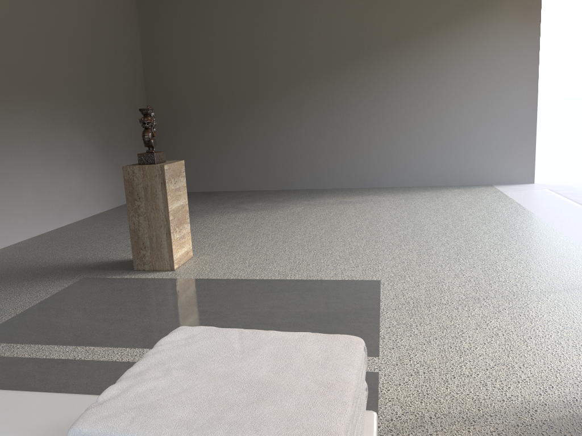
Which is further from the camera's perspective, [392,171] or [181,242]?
[392,171]

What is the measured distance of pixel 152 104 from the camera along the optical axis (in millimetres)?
6776

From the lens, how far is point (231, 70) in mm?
6498

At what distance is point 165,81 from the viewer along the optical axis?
6.68m

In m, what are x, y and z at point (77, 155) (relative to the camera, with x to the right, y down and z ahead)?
(-2.22, -0.60, 5.25)

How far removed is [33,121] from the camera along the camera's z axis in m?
4.59

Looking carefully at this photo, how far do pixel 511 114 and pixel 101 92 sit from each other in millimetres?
4792

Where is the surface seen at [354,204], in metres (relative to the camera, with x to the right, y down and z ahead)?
(0.68, -0.09, 5.37)

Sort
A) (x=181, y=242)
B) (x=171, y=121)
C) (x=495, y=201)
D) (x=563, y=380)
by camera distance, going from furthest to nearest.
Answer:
1. (x=171, y=121)
2. (x=495, y=201)
3. (x=181, y=242)
4. (x=563, y=380)

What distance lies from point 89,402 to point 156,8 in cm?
654

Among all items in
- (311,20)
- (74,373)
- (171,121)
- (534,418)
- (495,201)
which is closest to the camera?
(534,418)

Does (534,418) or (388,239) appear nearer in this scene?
(534,418)

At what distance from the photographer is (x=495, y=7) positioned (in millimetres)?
5812

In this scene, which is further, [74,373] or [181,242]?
[181,242]

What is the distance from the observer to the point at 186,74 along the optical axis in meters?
6.61

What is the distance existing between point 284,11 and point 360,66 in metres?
1.17

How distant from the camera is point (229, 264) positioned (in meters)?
3.38

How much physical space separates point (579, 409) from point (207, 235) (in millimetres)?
3138

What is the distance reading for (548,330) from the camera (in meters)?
2.16

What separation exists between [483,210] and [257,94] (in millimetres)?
3240

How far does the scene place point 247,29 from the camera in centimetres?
636

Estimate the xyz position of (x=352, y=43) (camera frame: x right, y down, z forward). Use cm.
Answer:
(75, -208, 617)

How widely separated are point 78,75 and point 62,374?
411 cm
